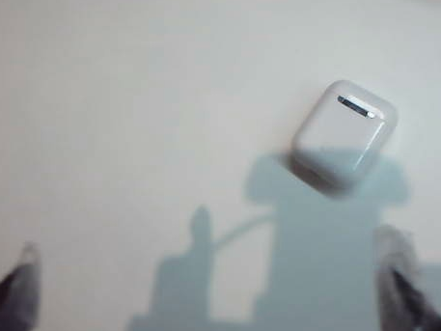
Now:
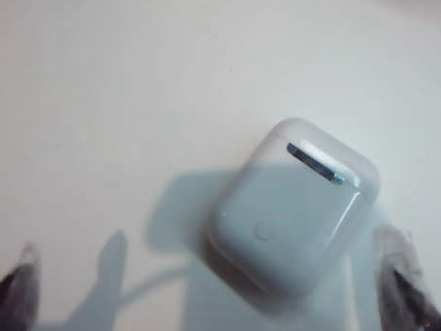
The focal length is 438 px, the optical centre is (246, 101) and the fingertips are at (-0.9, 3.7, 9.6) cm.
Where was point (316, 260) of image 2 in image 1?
[359, 161]
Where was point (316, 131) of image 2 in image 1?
[355, 88]
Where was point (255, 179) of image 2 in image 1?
[319, 119]
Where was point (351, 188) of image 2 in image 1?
[379, 120]
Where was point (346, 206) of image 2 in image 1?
[376, 130]
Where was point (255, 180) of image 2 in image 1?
[319, 120]
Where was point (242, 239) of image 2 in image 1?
[313, 153]
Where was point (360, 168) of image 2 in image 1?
[384, 108]
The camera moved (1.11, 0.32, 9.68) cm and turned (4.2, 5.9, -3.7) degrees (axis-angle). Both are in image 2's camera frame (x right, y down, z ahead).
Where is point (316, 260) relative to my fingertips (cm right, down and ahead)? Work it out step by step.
Match in image 1: (359, 161)
Lens distortion: small
With the camera's turn undone = (359, 161) rotated by (-4.2, -5.9, 3.7) degrees = (308, 198)
Shift in y = 198 - 260 = -62 px
Pixels from centre = 198 - 101 = 97 px
Depth = (focal length * move down - pixels from centre * move ahead) / shift = (438 * 0.32 - 97 * 9.68) / (-62) = (140.16 - 938.96) / (-62) = -798.8 / (-62) = 12.9 cm
Right of the camera = (x - centre x) * depth / focal length = (316 - 246) * 12.9 / 438 = 2.1 cm
Down from the camera = (y - centre y) * depth / focal length = (260 - 101) * 12.9 / 438 = 4.7 cm
Offset = (right, down, depth) - fingertips = (2.1, 4.7, 12.9) - (-0.9, 3.7, 9.6) = (3.0, 1.0, 3.3) cm
Between the fingers? no
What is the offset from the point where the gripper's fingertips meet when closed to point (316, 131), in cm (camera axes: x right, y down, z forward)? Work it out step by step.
Match in image 1: (355, 88)
Lens distortion: small
With the camera's turn undone = (355, 88) rotated by (-4.2, -5.9, 3.7) degrees = (308, 126)
Shift in x = 308 - 316 = -8 px, too small to triangulate
Depth by eye ~ 15.5 cm
Right of the camera = (x - centre x) * depth / focal length = (316 - 246) * 15.5 / 438 = 2.5 cm
Down from the camera = (y - centre y) * depth / focal length = (131 - 101) * 15.5 / 438 = 1.1 cm
Offset = (right, down, depth) - fingertips = (2.5, 1.1, 15.5) - (-0.9, 3.7, 9.6) = (3.4, -2.6, 5.9) cm
Between the fingers? no
